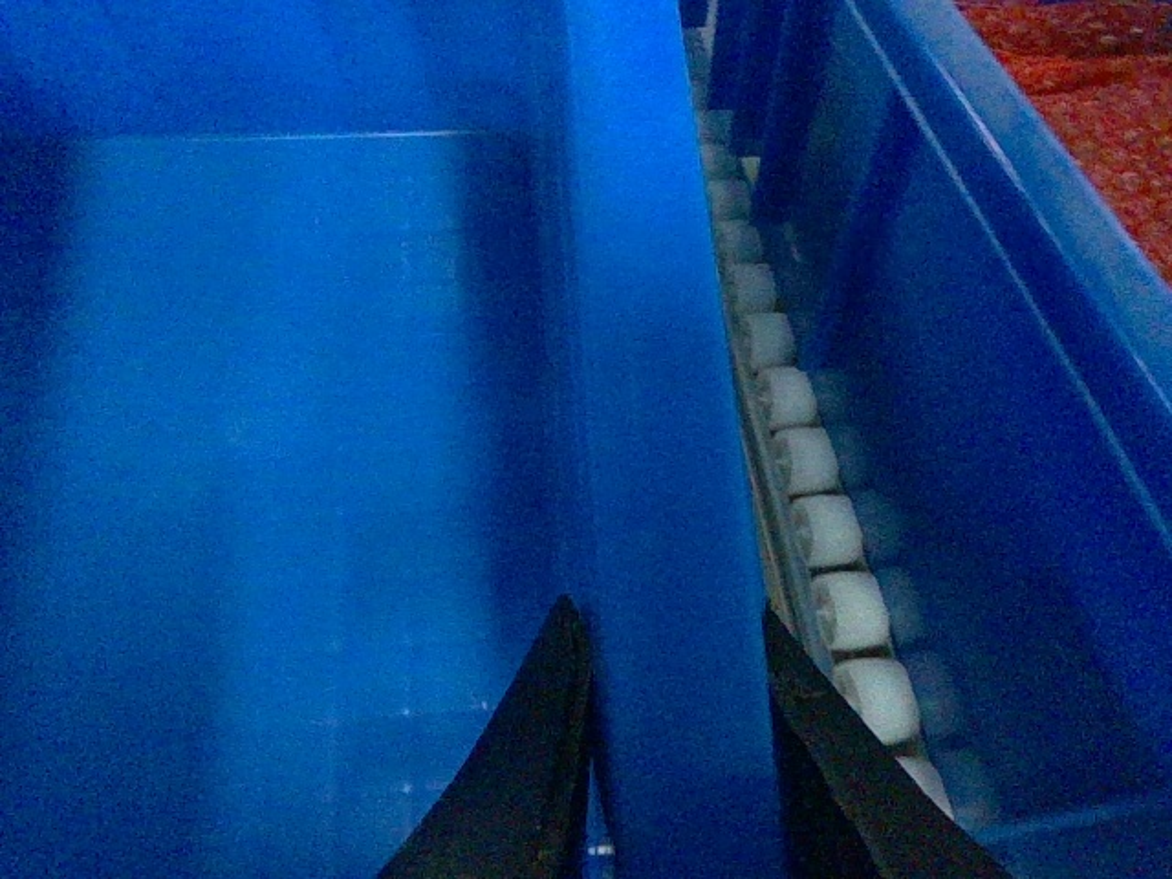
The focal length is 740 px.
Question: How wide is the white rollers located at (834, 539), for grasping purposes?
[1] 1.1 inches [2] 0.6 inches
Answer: [1]

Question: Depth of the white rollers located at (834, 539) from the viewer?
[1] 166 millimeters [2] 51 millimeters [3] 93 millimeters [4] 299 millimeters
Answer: [4]

